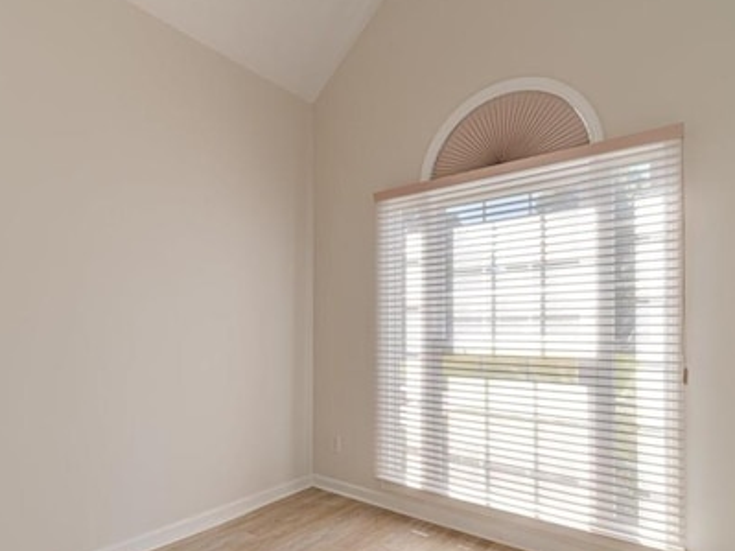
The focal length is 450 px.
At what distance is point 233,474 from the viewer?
9.08 feet

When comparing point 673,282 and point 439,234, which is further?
point 439,234

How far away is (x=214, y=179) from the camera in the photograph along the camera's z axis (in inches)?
113

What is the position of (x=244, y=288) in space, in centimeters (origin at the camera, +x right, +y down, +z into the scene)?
(-85, 10, 300)

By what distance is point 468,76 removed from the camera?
2.90 meters

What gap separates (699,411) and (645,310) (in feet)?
1.62

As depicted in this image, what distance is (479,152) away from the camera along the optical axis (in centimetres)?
281

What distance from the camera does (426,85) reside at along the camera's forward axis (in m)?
3.08

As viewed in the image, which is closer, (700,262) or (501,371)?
(700,262)

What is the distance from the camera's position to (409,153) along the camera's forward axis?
10.2 ft

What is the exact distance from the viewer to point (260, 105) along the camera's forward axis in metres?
3.23

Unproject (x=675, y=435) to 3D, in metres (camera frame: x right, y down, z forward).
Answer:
(1.38, 0.74, 2.10)

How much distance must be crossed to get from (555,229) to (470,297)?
578mm

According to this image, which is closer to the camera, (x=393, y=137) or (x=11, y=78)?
(x=11, y=78)

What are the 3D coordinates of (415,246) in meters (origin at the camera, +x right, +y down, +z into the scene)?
(0.29, -0.17, 2.98)

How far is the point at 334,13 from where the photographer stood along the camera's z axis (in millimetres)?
3286

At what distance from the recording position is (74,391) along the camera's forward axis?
207 centimetres

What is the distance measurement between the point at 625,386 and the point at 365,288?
165cm

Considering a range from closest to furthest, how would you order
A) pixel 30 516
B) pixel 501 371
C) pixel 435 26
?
1. pixel 30 516
2. pixel 501 371
3. pixel 435 26

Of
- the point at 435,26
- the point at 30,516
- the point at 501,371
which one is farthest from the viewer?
the point at 435,26

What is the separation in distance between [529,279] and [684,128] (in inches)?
36.3

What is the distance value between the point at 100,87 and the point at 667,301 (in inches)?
116

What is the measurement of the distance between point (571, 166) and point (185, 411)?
2522 millimetres
